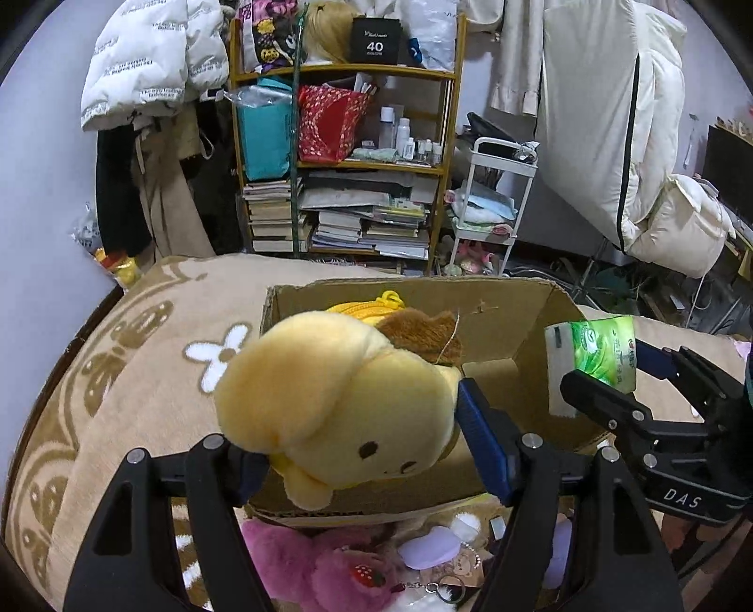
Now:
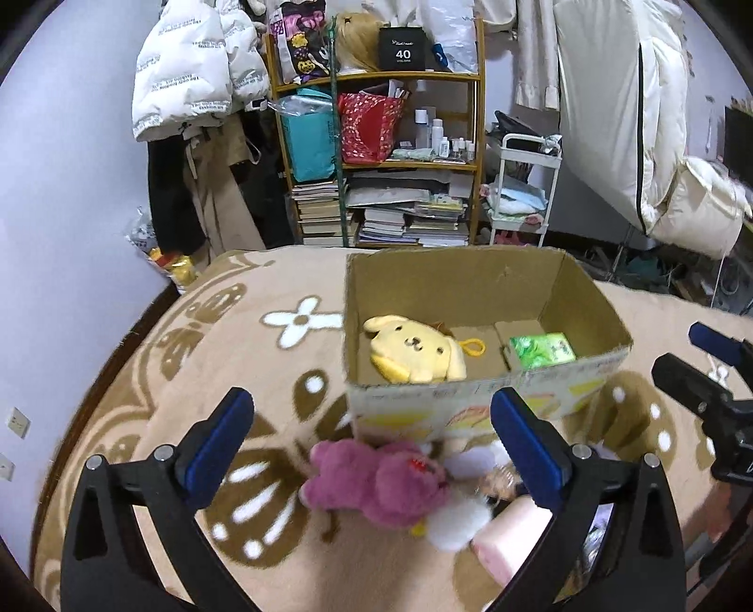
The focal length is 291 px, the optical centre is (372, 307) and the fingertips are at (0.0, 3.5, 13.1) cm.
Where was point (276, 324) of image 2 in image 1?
[198, 359]
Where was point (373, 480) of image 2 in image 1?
[310, 580]
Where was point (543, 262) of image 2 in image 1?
[527, 296]
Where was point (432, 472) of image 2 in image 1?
[381, 583]
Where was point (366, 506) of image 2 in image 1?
[305, 603]
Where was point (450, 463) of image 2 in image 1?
[405, 550]
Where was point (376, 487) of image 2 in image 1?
[313, 588]
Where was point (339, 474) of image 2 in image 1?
[269, 570]
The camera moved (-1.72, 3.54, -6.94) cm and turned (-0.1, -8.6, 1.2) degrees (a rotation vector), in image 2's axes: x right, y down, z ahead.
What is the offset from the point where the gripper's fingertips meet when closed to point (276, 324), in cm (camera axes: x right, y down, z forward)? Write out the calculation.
In image 1: (198, 359)
Lens distortion: too large to triangulate
Depth by eye ≈ 36.3 cm
Right of the camera ≈ -12.6 cm
Down from the camera ≈ 2.2 cm
From the fingertips = (right, down, depth) - fingertips = (-12.6, 2.2, 36.3) - (0.0, 3.5, 13.1) = (-12.6, -1.3, 23.2) cm
Between the fingers? no
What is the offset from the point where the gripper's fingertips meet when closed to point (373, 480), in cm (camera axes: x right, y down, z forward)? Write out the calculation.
In image 1: (310, 580)
Lens distortion: too large to triangulate
Depth by eye ≈ 18.2 cm
Right of the camera ≈ 0.1 cm
Down from the camera ≈ 12.5 cm
From the fingertips = (right, down, depth) - fingertips = (0.1, 12.5, 18.2) - (0.0, 3.5, 13.1) = (0.1, 9.0, 5.1) cm
Between the fingers? no
